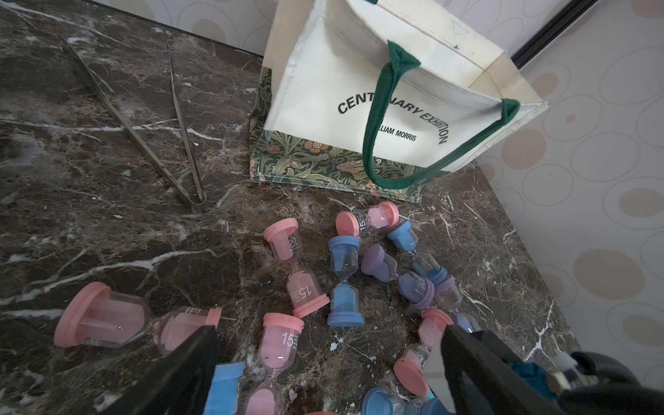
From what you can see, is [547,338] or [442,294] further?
[547,338]

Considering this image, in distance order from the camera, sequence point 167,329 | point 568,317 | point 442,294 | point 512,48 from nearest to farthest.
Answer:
point 167,329
point 442,294
point 568,317
point 512,48

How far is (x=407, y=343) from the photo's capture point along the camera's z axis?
1.066 feet

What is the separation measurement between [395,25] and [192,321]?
402 mm

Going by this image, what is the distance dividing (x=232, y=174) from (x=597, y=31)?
2.821 ft

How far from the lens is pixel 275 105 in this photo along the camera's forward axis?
0.236 meters

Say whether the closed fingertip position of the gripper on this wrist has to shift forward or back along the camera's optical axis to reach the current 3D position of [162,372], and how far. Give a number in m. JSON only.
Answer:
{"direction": "back", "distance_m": 0.027}

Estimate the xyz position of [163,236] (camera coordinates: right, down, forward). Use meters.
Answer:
(-0.176, 0.030, 0.247)

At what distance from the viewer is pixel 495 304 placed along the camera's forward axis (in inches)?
17.64

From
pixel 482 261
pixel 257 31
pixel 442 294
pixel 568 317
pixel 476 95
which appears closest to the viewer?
pixel 476 95

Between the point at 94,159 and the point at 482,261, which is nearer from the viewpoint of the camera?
the point at 94,159

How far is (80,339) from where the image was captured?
168mm

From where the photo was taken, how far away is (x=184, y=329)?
19.7 cm

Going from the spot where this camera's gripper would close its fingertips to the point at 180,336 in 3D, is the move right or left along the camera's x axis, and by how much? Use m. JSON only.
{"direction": "left", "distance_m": 0.125}

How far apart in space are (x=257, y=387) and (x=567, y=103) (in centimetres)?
86.4

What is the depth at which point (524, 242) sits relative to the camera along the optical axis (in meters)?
0.662

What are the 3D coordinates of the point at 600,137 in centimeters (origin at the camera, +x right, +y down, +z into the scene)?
(63.1, -15.0, 54.0)

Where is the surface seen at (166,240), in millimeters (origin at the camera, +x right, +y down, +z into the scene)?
(-173, 33, 247)

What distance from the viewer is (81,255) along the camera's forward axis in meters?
0.212

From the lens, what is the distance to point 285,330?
0.224 m

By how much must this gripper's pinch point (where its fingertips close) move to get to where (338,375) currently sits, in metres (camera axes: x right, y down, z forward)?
(0.010, 0.130, 0.170)

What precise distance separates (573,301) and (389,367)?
60.3 cm

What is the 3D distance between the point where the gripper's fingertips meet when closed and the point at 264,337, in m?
0.159

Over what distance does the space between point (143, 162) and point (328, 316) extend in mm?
273

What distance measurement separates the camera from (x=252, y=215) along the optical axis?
11.94 inches

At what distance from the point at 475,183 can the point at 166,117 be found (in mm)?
700
